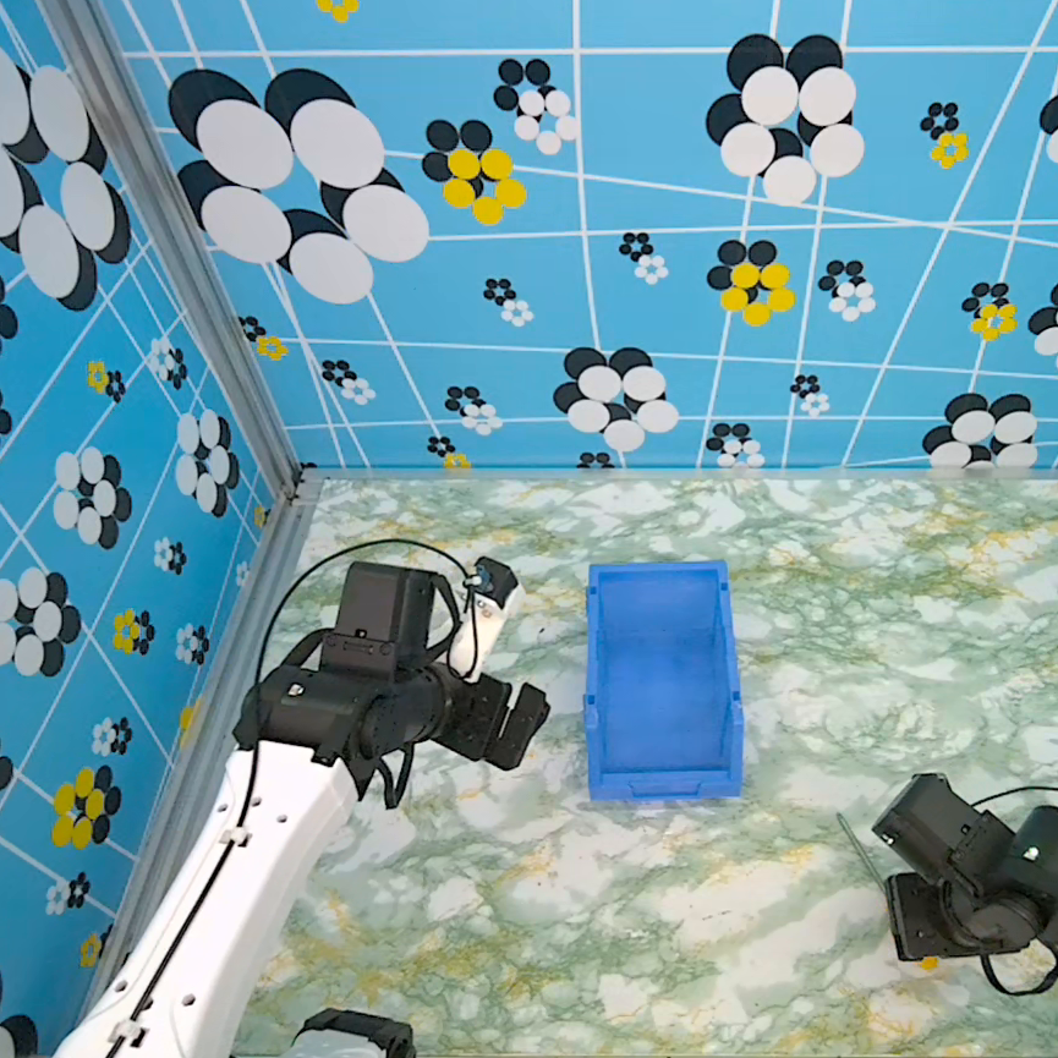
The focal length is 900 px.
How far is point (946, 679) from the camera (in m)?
1.027
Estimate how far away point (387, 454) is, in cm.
124.7
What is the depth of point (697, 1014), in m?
0.806
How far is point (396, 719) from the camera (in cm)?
56.6
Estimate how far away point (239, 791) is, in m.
0.488
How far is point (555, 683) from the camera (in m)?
1.024
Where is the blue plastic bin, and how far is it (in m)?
(661, 673), 1.027 m
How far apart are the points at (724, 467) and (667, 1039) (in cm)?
72.9
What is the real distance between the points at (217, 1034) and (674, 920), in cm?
50.2
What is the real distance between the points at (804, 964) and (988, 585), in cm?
51.5
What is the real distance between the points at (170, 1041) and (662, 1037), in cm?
49.3
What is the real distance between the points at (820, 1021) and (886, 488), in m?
0.671
